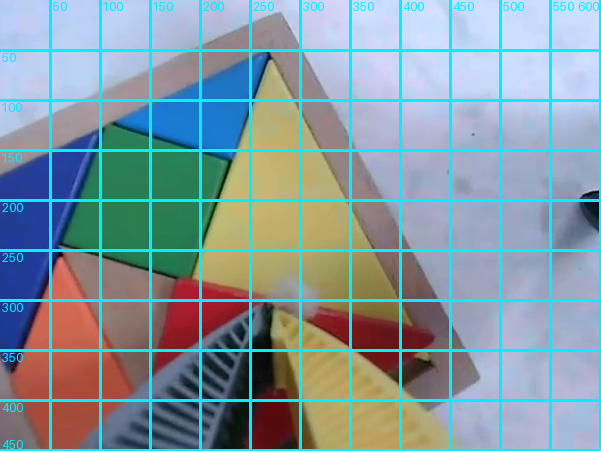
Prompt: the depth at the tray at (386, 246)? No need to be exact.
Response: 14 cm or so.

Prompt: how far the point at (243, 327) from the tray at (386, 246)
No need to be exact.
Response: That's roughly 5 cm.

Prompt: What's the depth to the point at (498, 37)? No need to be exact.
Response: Depth: 16 cm.

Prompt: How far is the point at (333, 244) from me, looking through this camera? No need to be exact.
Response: Roughly 14 cm.

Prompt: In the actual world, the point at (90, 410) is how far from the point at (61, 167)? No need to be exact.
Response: I'd say 7 cm.

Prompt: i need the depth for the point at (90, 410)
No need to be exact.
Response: About 13 cm.

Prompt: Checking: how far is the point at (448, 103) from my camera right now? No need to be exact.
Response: I'd say 15 cm.

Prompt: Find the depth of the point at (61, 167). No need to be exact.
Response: About 14 cm.

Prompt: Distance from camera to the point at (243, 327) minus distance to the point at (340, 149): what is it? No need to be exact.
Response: Around -3 cm, I think.

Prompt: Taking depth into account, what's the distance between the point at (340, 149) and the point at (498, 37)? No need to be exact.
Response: Close to 7 cm.

